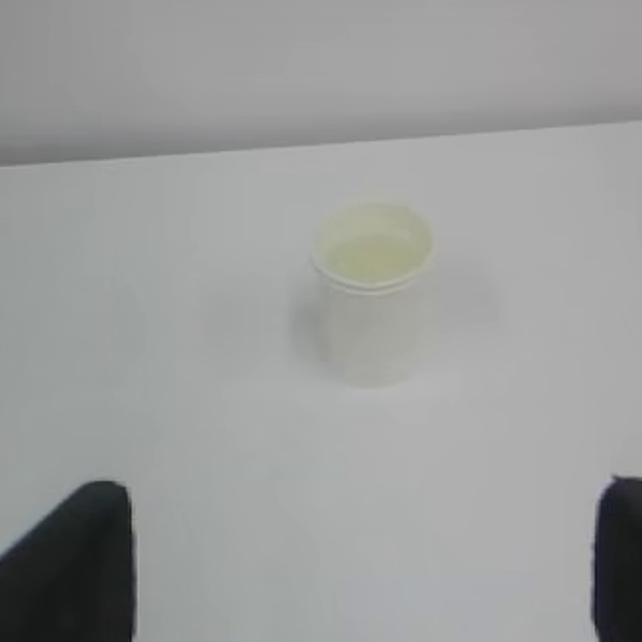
Q: What is the longest dimension of the paper cup near (374, 250)? (in metres) Number only.
A: 0.099
Q: The paper cup near (374, 250) width? (in metres) Number only.
A: 0.052
Q: From the camera, how far is the paper cup near (374, 250)? (in metres) Number only.
A: 0.522
